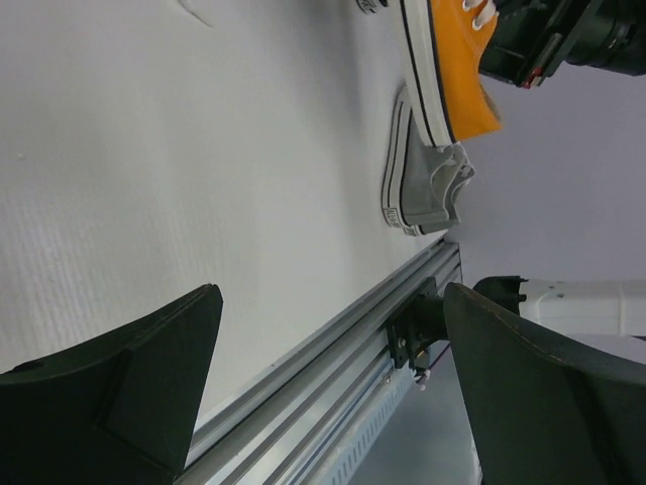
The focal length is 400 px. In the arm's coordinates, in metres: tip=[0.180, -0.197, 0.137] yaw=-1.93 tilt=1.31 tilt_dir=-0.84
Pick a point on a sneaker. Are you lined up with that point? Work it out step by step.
Sneaker: at (442, 34)
Spot straight below the gripper: (135, 297)
Gap right in the picture ≈ 0.143 m
Gap up in the picture ≈ 0.195 m
Picture right, in the arm's axes = (cos(yaw), sin(yaw)) = (cos(-1.93), sin(-1.93)) = (-0.352, -0.936)
Picture up, in the arm's axes = (-sin(yaw), cos(yaw)) = (0.936, -0.352)
Move = gap right · picture right + gap up · picture up = 0.143 · (-0.352, -0.936) + 0.195 · (0.936, -0.352) = (0.132, -0.202) m
Target = tip + move = (0.180, -0.197) + (0.132, -0.202) = (0.312, -0.399) m
Length of the move = √(0.132² + (-0.202)²) = 0.241 m
Lined up (within 0.02 m)? 0.241 ≥ 0.02, so no
